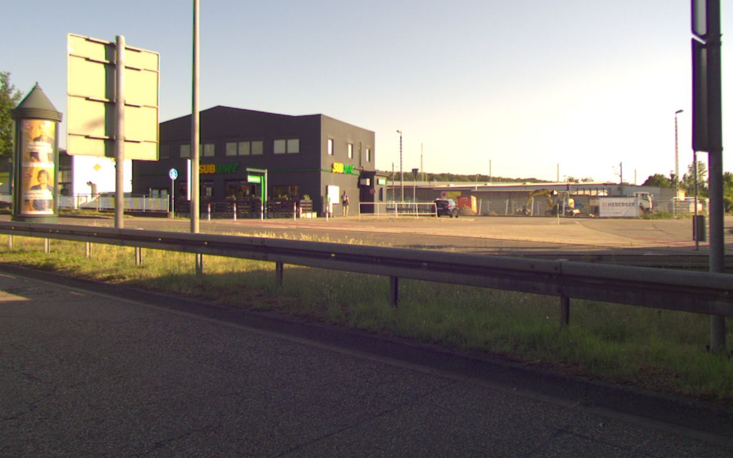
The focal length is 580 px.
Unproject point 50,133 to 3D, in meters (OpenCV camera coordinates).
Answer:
(-11.89, -3.50, 21.85)

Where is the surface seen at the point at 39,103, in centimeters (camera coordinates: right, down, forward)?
(-1221, -458, 2165)

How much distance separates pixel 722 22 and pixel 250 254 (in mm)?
5780

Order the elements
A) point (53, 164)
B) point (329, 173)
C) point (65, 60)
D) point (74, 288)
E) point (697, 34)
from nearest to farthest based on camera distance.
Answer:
point (697, 34) < point (74, 288) < point (65, 60) < point (53, 164) < point (329, 173)

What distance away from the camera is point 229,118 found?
4496 cm

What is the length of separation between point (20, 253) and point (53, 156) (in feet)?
33.3

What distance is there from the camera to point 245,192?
166 feet

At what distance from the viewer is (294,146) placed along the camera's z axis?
141ft

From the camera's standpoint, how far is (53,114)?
858 inches

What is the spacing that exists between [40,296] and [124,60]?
905 centimetres

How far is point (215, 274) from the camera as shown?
975cm

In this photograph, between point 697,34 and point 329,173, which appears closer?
point 697,34

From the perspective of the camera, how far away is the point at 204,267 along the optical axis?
9.67m

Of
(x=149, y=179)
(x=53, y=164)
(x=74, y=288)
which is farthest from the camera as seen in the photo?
(x=149, y=179)

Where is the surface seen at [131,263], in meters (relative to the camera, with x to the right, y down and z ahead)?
(-4.04, 0.56, 10.13)

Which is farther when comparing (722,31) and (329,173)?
(329,173)

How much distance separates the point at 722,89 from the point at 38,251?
46.6 feet

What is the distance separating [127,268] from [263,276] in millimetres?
2815

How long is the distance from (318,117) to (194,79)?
2894 cm

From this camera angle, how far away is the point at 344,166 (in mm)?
45574

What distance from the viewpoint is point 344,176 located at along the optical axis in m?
45.9

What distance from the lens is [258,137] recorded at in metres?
43.9
